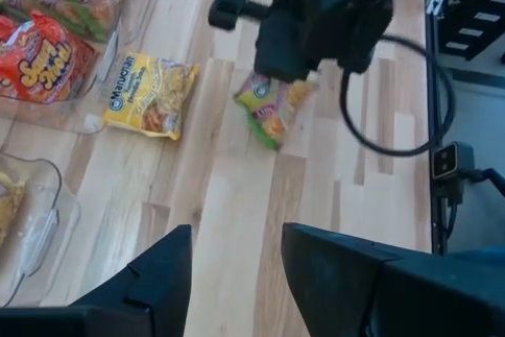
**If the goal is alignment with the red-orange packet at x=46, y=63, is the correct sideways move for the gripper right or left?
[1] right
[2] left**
[2] left

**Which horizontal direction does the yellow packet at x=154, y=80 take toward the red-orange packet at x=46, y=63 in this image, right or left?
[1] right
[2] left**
[2] left

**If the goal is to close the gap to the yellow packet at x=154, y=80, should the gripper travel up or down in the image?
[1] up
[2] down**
[1] up

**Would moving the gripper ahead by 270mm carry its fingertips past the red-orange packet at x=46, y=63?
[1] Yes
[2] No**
[2] No

